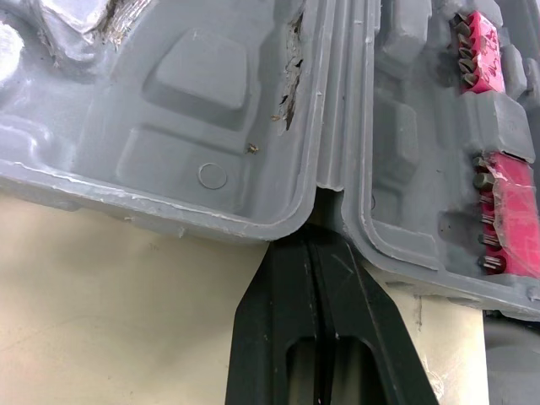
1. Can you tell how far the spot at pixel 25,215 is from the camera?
around 0.079 meters
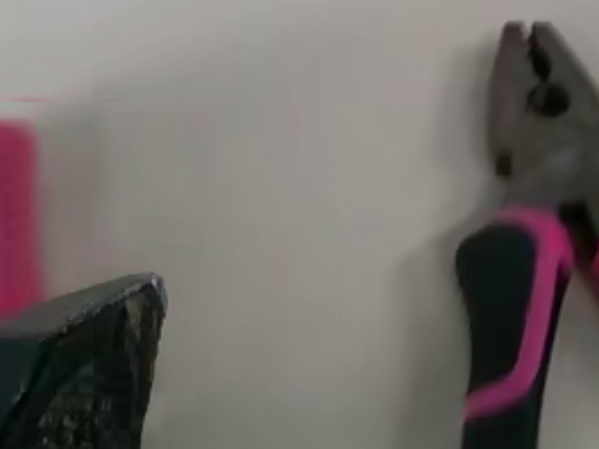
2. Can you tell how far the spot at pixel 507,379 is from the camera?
around 0.156 meters
